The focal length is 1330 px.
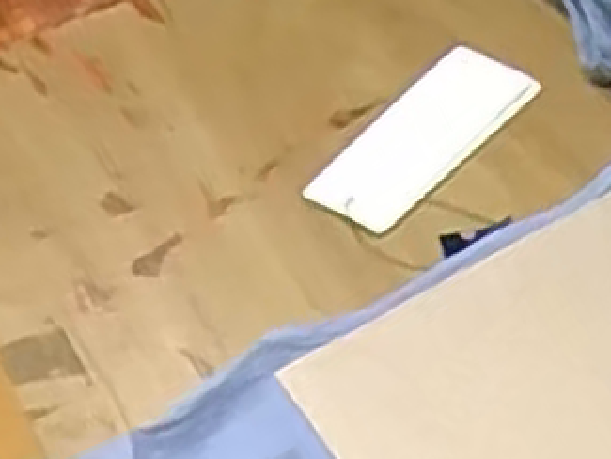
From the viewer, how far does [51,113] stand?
652mm

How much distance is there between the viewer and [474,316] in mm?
529

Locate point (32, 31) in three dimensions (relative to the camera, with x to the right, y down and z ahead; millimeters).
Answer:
(-145, -106, 740)

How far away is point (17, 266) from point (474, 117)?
214 mm

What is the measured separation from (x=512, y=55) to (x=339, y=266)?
0.483 feet

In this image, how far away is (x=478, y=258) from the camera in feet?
1.811

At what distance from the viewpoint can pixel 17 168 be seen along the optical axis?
2.058 feet

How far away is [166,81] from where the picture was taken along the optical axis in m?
0.664

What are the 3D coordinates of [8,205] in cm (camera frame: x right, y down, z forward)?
(-13.2, -1.0, 61.6)

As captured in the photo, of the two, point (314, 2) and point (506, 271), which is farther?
point (314, 2)

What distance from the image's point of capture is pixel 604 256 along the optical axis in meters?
0.535

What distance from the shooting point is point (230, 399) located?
0.506m

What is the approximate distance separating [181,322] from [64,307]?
0.163 ft

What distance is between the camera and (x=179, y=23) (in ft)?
2.280

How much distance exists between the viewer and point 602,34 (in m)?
0.599

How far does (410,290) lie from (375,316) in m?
0.019

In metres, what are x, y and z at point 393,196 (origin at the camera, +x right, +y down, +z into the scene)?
(0.039, -0.015, 0.590)

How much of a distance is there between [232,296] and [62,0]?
0.849ft

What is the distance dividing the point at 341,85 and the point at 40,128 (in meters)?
0.142
